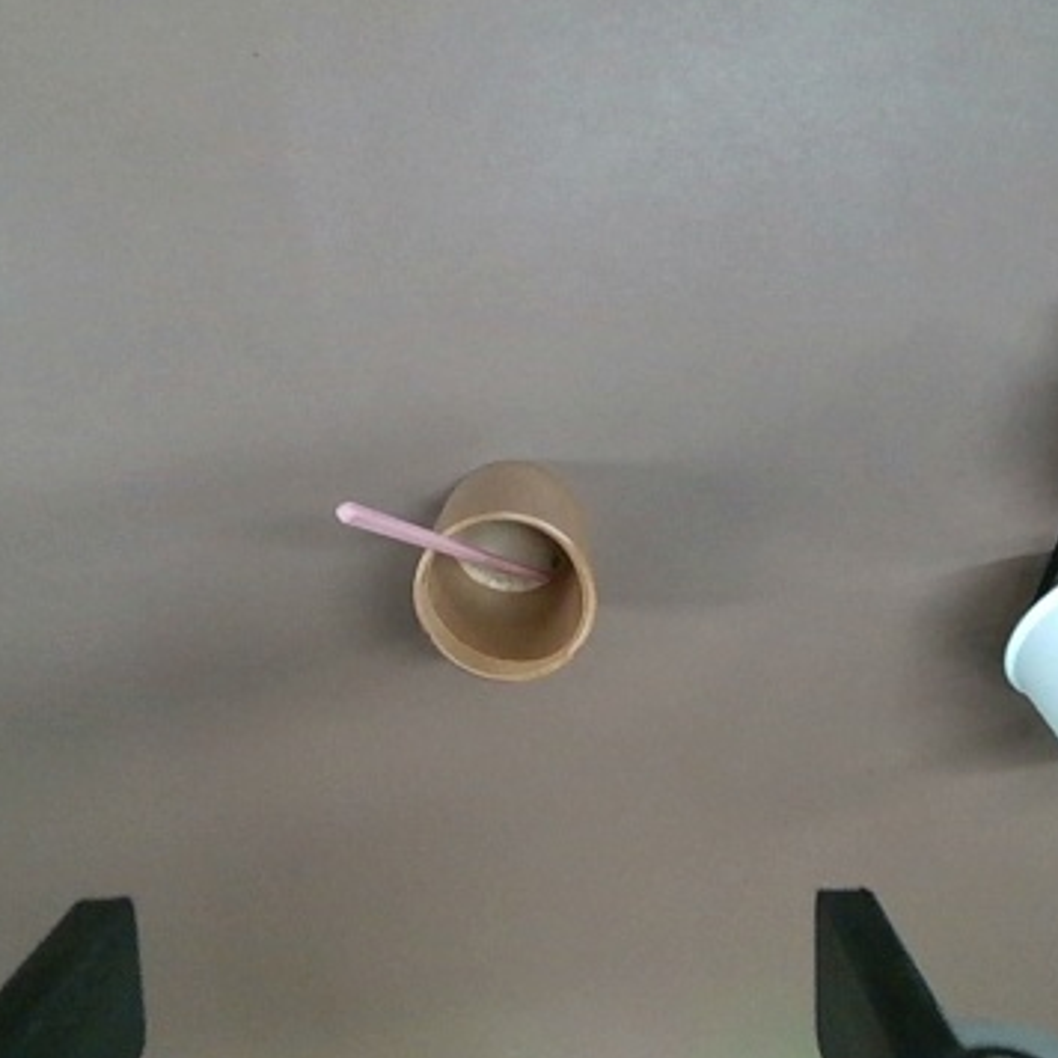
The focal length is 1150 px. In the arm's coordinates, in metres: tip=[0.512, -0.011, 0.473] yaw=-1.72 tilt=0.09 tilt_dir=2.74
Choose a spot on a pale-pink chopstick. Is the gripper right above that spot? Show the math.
Pale-pink chopstick: at (429, 542)
Spot straight below the gripper: (546, 430)
Gap right in the image ≈ -0.054 m
Gap up in the image ≈ -0.039 m
Image right, in the arm's axes = (cos(yaw), sin(yaw)) = (cos(-1.72), sin(-1.72)) = (-0.149, -0.989)
Image up, in the arm's axes = (-sin(yaw), cos(yaw)) = (0.989, -0.149)
Move = gap right × image right + gap up × image up = -0.054 × (-0.149, -0.989) + (-0.039) × (0.989, -0.149) = (-0.031, 0.059) m
Target = tip + move = (0.512, -0.011) + (-0.031, 0.059) = (0.481, 0.048) m
Distance to move = √((-0.031)² + 0.059²) = 0.067 m
Lined up (within 0.02 m)? 0.067 ≥ 0.02, so no
